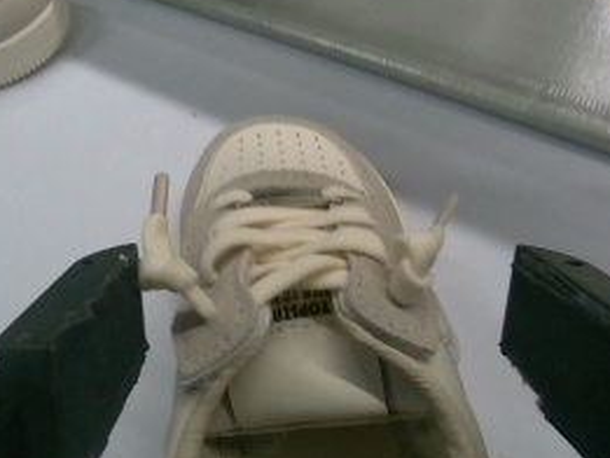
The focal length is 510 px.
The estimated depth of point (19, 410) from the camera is 6.3 cm.
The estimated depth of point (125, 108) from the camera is 23.0 cm.
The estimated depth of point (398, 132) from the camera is 21.8 cm.
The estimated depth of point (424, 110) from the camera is 22.5 cm.
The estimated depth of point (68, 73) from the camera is 24.6 cm.
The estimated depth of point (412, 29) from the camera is 25.7 cm.
